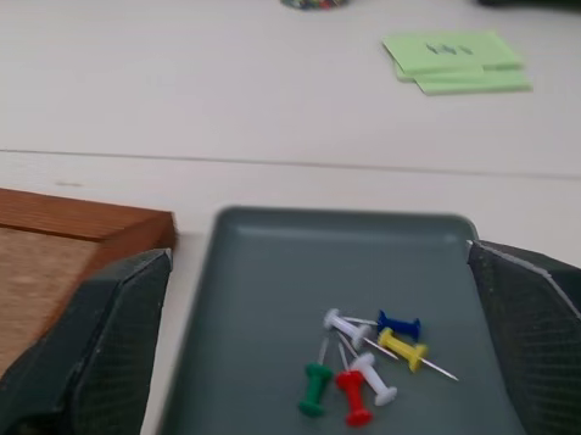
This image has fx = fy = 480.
Point (489, 73) is how far from the camera? A rough figure will do. Use a full sentence.
=> The depth at point (489, 73) is 32 cm.
what is distance of point (563, 414) to the camera
A rough figure will do. Use a full sentence.
=> Relative to the camera, point (563, 414) sits at a depth of 7 cm.
Which sits closer to the camera, point (503, 87) or point (409, 340), in this frame? Use a full sentence.
=> Checking point (503, 87) against point (409, 340), the one with less depth is point (409, 340).
Compute the depth of point (376, 367) in camera coordinates. A rough figure will do. Use a full sentence.
=> Point (376, 367) is at a depth of 15 cm.
Work out how far point (409, 340) is from point (563, 414). A rough figure will do. Use a full sentence.
=> The real-world distance between point (409, 340) and point (563, 414) is approximately 9 cm.
Of the two, point (547, 434) and point (479, 247), which is closest to the camera? Use a full sentence.
=> Of point (547, 434) and point (479, 247), the camera is closer to point (547, 434).
